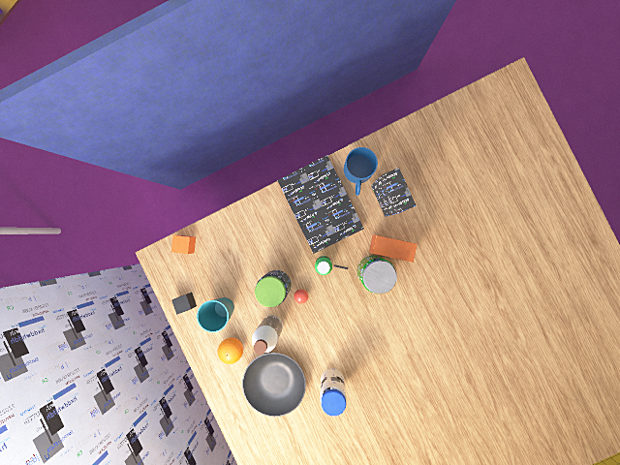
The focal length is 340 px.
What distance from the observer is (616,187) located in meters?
1.496

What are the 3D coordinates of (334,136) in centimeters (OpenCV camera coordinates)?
(11.2, -43.6, 154.6)

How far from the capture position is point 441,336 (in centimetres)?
91.9

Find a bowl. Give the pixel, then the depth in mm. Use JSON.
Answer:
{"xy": [273, 385], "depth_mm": 934}

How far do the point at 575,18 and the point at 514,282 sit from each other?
137.3 cm

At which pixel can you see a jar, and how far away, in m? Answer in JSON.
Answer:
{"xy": [332, 392], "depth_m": 0.797}

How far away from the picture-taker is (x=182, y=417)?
1.066 m

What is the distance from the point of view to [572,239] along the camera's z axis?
0.904 meters

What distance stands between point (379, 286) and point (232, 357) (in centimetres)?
42.2

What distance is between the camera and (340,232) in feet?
2.978

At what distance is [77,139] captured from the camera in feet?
2.721

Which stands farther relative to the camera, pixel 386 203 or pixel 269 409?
pixel 269 409

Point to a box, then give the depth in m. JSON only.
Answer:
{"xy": [392, 248], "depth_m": 0.855}

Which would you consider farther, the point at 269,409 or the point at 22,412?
the point at 269,409

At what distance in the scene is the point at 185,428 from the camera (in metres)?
1.053

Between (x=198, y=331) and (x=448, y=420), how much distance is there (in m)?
0.720

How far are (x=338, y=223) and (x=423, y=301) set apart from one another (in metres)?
0.313

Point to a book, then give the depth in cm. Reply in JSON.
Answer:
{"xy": [320, 204], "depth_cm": 91.0}

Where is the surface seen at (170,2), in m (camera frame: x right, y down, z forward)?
(-0.245, -0.406, 0.602)

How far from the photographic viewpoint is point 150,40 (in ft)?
2.108

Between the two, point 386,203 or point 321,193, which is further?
point 321,193
